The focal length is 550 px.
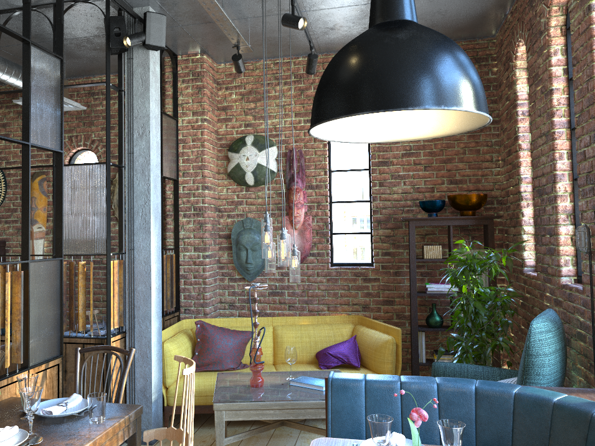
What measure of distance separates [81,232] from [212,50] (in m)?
2.28

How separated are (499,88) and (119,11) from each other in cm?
335

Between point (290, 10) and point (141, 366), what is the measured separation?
299 centimetres

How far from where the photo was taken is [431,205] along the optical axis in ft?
16.0

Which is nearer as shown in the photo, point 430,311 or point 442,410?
point 442,410

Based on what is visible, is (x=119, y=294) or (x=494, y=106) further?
(x=494, y=106)

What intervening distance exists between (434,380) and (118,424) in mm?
1517

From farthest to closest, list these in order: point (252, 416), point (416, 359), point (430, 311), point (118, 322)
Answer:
point (430, 311) > point (416, 359) > point (118, 322) > point (252, 416)

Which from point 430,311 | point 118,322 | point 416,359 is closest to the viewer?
point 118,322

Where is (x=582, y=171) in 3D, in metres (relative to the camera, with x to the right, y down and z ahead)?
(1.51, -0.28, 3.06)

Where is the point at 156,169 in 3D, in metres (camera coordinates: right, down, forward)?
(-1.10, -0.42, 4.17)

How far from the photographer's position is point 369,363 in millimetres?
4744

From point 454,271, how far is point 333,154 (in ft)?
6.32

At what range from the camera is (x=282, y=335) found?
506cm

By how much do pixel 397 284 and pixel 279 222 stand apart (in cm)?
127

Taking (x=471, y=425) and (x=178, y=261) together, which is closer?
(x=471, y=425)

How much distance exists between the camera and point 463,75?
58.2 inches

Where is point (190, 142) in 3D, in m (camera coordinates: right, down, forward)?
(-1.04, -0.78, 5.24)

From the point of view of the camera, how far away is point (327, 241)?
17.7 feet

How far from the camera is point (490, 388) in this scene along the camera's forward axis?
268 cm

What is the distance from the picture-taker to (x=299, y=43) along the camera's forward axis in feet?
16.8

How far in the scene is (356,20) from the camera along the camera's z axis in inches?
182

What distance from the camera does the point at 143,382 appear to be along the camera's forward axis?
160 inches
